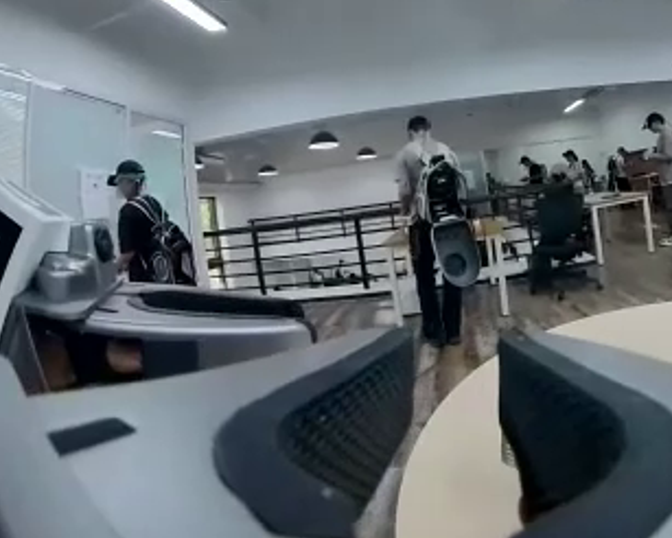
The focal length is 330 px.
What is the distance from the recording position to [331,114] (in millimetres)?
3271

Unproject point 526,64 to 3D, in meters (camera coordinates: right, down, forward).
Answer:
(1.864, -2.060, 2.529)

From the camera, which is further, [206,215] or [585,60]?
[206,215]

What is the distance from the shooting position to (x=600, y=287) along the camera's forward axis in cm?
231.3

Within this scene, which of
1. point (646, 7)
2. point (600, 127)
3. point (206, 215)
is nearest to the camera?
point (646, 7)

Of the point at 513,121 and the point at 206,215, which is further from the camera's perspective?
the point at 206,215

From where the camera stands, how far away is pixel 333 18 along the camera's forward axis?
9.880 feet

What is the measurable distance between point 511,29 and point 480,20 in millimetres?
356

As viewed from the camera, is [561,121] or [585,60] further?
[561,121]

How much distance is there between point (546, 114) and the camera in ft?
10.85

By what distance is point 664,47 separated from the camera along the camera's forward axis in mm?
1898

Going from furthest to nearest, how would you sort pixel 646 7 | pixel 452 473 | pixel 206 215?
pixel 206 215 → pixel 646 7 → pixel 452 473

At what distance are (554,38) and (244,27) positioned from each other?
3.60m

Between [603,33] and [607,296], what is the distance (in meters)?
2.92

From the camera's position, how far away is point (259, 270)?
167.04 inches

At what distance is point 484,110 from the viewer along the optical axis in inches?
139.92

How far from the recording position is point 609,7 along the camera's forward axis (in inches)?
79.11

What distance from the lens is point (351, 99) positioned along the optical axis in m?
3.17

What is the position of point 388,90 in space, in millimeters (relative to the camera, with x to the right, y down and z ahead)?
(453, -1795, 3034)

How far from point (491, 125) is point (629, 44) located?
2023 millimetres

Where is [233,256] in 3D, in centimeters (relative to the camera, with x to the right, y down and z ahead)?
(-130.1, -12.1, 444.1)

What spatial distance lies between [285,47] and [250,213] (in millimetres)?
2300

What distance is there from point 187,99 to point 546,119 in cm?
453.5
